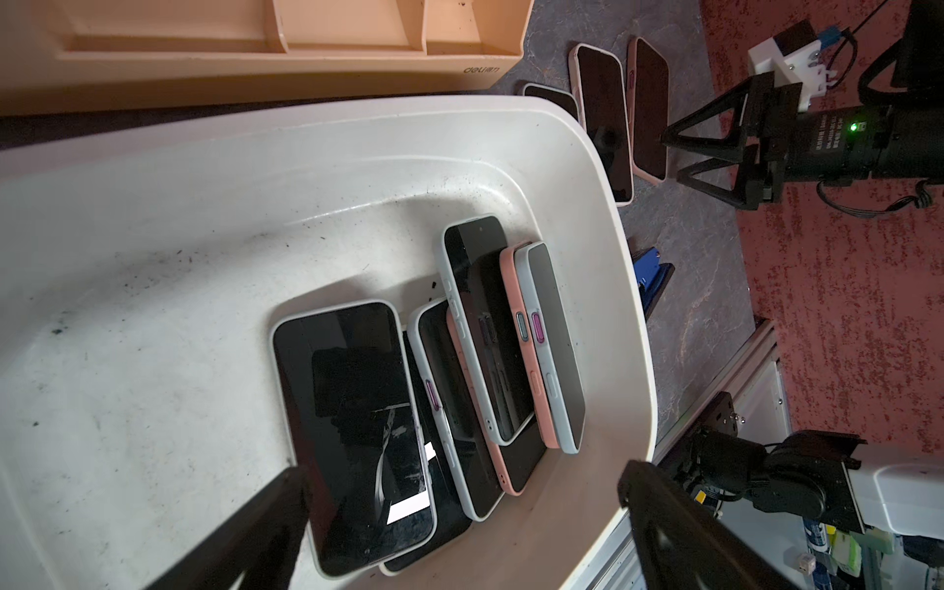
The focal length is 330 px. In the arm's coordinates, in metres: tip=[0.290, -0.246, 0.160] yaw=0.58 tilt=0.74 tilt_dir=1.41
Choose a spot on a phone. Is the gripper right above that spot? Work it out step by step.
Phone: at (339, 357)
Going straight down, the gripper lands at: (363, 391)
Offset right in the image ≈ -0.013 m
Offset up in the image ≈ 0.020 m
Image right, in the arm's axes = (cos(yaw), sin(yaw)) = (cos(0.58), sin(0.58)) = (0.836, 0.548)
Image up, in the arm's axes = (-sin(yaw), cos(yaw)) = (-0.548, 0.836)
Move = offset right × image right + offset up × image up = -0.013 × (0.836, 0.548) + 0.020 × (-0.548, 0.836) = (-0.022, 0.010) m
New position = tip + move = (0.290, -0.246) + (-0.022, 0.010) = (0.268, -0.236) m
Length of the move = √((-0.022)² + 0.010²) = 0.024 m
Lined up (within 0.02 m)? 0.024 ≥ 0.02, so no
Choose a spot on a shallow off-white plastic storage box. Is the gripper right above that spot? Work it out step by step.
Shallow off-white plastic storage box: at (182, 232)
Going straight down, the gripper lands at: (363, 391)
Offset right in the image ≈ -0.088 m
Offset up in the image ≈ 0.084 m
Image right, in the arm's axes = (cos(yaw), sin(yaw)) = (cos(0.58), sin(0.58)) = (0.836, 0.548)
Image up, in the arm's axes = (-sin(yaw), cos(yaw)) = (-0.548, 0.836)
Move = offset right × image right + offset up × image up = -0.088 × (0.836, 0.548) + 0.084 × (-0.548, 0.836) = (-0.120, 0.022) m
New position = tip + move = (0.290, -0.246) + (-0.120, 0.022) = (0.170, -0.224) m
Length of the move = √((-0.120)² + 0.022²) = 0.122 m
Lined up (within 0.02 m)? 0.122 ≥ 0.02, so no
